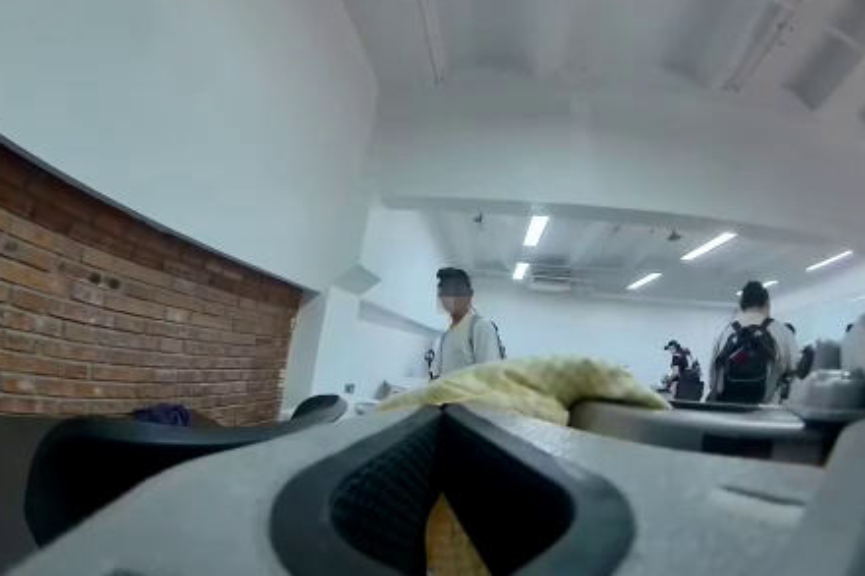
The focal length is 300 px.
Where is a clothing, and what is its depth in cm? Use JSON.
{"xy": [468, 345], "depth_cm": 150.0}
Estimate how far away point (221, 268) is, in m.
1.127
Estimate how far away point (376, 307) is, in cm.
264.3
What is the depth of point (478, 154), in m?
1.900
